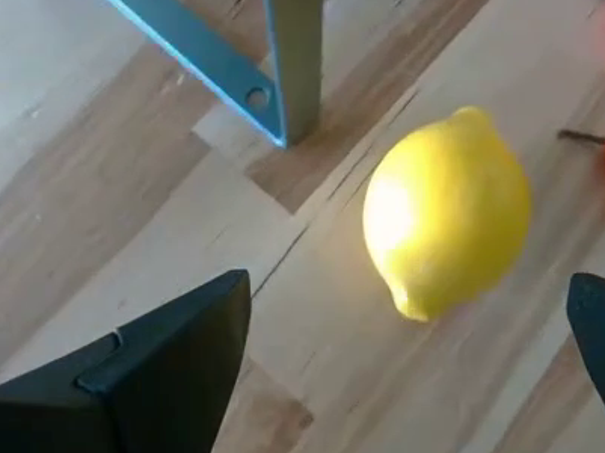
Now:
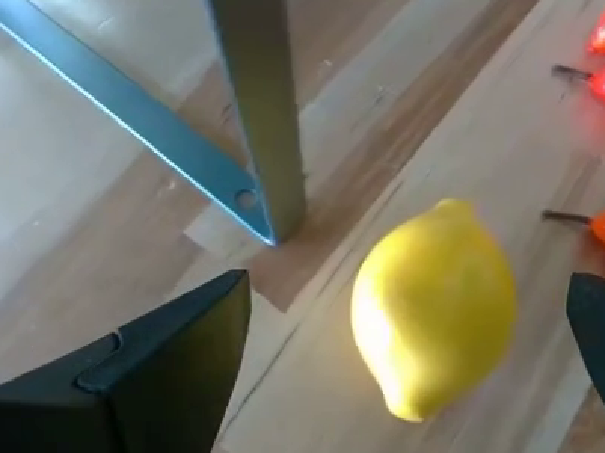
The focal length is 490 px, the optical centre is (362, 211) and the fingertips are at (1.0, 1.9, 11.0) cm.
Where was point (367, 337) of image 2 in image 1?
[376, 243]
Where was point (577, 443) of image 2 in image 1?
[572, 353]
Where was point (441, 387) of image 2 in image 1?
[448, 294]
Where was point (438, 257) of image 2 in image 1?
[456, 166]
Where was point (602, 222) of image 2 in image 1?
out of view
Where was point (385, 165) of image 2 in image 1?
[403, 72]
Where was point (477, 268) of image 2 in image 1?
[494, 178]
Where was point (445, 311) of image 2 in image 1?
[460, 222]
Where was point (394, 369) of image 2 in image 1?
[404, 273]
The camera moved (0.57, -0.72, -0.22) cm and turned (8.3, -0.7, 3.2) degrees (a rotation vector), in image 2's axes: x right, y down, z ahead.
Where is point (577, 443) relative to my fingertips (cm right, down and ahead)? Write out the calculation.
In image 1: (572, 353)
Lens distortion: small
Corrected for the turn = (572, 353) rotated by (-8.3, 0.7, -3.2) degrees = (601, 422)
Parallax in x = 601 - 577 = 24 px
Pixels from centre = 601 - 362 = 239 px
Depth = (focal length · move right - pixels from centre · move ahead) / parallax = (490 · 0.57 - 239 · (-0.22)) / 24 = (279.3 - (-52.58)) / 24 = 331.88 / 24 = 13.8 cm
Right of the camera = (x - centre x) · depth / focal length = (577 - 362) · 13.8 / 490 = 6.1 cm
Down from the camera = (y - centre y) · depth / focal length = (443 - 211) · 13.8 / 490 = 6.5 cm
From the fingertips = (right, down, depth) - fingertips = (6.1, 6.5, 13.8) - (1.0, 1.9, 11.0) = (5.1, 4.6, 2.8) cm
If I closed now, would that point be between the fingertips? no
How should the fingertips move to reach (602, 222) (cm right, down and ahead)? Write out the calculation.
In image 1: out of view, so can't triangulate
Depth by eye ≈ 15.8 cm
Right of the camera = (x - centre x) · depth / focal length = (602 - 362) · 15.8 / 490 = 7.7 cm
Down from the camera = (y - centre y) · depth / focal length = (222 - 211) · 15.8 / 490 = 0.4 cm
From the fingertips = (right, down, depth) - fingertips = (7.7, 0.4, 15.8) - (1.0, 1.9, 11.0) = (6.7, -1.5, 4.8) cm
If I closed now, would that point be between the fingertips? no
